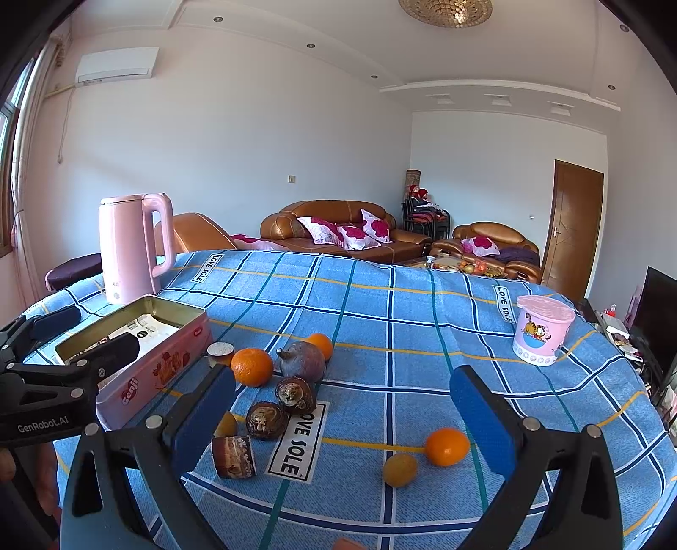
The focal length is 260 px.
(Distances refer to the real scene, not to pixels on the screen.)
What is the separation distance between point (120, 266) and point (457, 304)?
64.2cm

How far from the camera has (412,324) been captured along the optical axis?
0.397 meters

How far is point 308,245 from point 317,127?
65.52 inches

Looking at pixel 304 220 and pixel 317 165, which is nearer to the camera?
pixel 304 220

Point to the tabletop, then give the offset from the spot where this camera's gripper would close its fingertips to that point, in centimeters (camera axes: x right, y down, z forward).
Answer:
(381,296), offset (6.9, -2.7, 32.6)

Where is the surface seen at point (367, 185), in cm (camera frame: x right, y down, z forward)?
(39.0, -156.4, 361.0)

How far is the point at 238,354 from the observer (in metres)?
0.253

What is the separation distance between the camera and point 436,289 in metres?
0.457

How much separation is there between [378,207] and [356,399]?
11.754 feet

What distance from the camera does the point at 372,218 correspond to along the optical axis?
3.207 metres

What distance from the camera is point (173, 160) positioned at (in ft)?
5.714

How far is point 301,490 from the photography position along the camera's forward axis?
0.147 metres

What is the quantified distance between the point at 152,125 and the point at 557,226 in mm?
5098

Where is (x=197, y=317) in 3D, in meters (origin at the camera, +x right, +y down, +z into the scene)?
(-0.177, 0.033, 0.285)

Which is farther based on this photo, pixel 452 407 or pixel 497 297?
pixel 497 297

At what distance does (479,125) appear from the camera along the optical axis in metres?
3.185

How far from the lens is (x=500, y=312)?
42.2 cm

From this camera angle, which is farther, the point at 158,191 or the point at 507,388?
the point at 158,191
